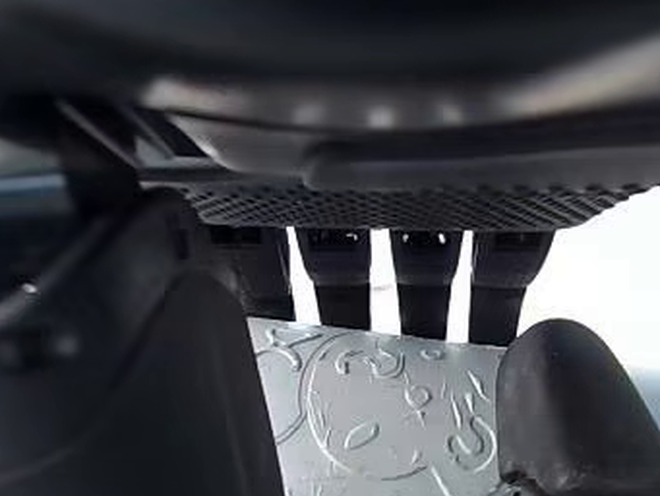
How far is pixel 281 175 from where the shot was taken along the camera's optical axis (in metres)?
0.07

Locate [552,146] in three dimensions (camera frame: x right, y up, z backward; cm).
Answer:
(2.4, 1.1, -6.1)

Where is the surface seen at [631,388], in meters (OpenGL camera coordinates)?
(0.045, -0.021, -0.081)

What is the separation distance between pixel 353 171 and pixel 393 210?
1.8 centimetres

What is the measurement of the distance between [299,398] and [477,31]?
0.07 meters

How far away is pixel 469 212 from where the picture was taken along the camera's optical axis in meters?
0.08

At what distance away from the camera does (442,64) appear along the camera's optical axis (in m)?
0.06

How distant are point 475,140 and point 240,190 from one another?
1.22 inches

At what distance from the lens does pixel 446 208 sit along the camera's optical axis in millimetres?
80

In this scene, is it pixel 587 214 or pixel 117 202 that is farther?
pixel 587 214

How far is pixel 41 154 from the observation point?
0.175 ft

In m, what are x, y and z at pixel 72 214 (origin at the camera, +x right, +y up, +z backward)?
(-0.021, 0.003, -0.053)

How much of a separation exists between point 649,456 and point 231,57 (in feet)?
0.23

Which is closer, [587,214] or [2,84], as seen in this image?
[2,84]

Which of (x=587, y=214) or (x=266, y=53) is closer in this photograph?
(x=266, y=53)

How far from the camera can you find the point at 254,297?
0.410ft

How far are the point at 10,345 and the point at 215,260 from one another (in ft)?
0.07

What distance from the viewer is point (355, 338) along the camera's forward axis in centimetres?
11.5

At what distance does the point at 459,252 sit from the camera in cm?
11.5

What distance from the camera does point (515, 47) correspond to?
53mm

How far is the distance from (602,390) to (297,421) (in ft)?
0.17
